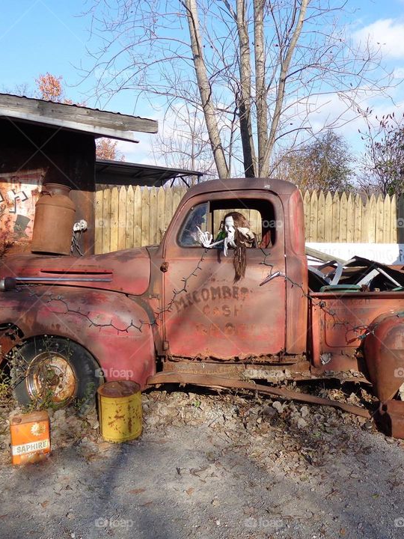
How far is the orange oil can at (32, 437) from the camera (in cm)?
337.5
